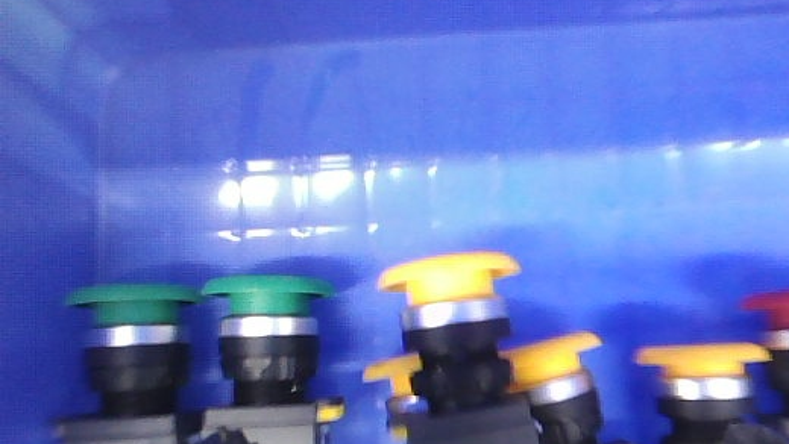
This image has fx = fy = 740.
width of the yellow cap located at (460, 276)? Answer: roughly 0.012 m
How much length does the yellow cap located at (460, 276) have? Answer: roughly 0.038 m
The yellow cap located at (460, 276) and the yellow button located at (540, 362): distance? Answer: roughly 0.043 m
